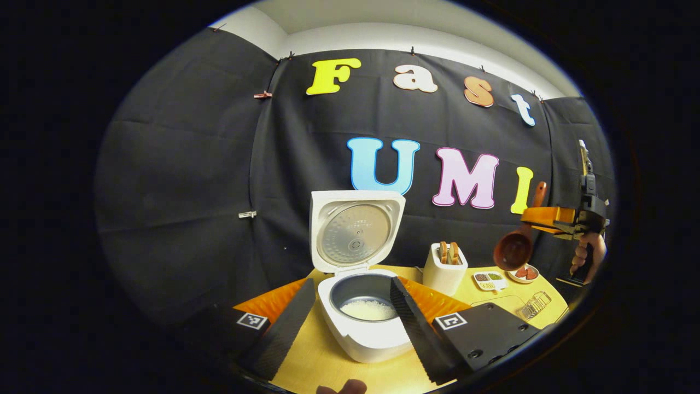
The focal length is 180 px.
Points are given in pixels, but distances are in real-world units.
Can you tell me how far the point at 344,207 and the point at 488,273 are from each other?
2.535 ft

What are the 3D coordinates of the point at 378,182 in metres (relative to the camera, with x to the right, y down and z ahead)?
(0.127, -0.089, 0.765)

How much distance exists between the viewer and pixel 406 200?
752 millimetres

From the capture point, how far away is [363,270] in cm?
47.4

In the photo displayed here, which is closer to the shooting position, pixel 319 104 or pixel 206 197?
pixel 206 197

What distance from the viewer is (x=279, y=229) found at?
0.848 meters

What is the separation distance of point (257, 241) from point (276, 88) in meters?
0.992

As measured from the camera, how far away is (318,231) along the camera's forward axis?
14.50 inches

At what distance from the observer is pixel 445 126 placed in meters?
0.680

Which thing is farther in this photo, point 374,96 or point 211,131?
point 374,96

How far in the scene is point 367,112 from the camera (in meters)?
0.728

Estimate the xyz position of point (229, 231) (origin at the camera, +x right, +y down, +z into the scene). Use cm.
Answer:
(-57.6, 17.2, 68.5)

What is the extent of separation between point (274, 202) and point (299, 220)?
6.58 inches

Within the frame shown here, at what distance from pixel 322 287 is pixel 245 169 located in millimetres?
728

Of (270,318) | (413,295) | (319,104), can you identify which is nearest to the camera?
(270,318)

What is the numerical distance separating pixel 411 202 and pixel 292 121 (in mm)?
736

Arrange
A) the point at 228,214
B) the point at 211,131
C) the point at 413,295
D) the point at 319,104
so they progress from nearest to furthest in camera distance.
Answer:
the point at 413,295
the point at 211,131
the point at 228,214
the point at 319,104

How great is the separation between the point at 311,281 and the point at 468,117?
97.6 cm

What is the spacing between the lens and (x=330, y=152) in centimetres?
78.0

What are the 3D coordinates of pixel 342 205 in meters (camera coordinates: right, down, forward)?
(-0.017, 0.013, 0.373)

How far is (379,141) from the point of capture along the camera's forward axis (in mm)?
741

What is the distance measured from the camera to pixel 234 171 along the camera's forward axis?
69.3 centimetres

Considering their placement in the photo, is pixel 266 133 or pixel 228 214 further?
pixel 266 133
